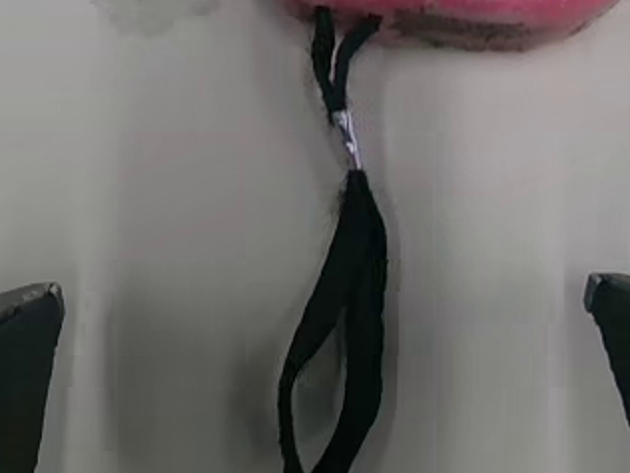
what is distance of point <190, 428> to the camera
Roughly 11.0 cm from the viewpoint.
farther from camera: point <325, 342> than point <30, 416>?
yes
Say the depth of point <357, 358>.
Point <357, 358> sits about 10.5 cm away.
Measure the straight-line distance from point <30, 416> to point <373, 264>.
4.8 cm
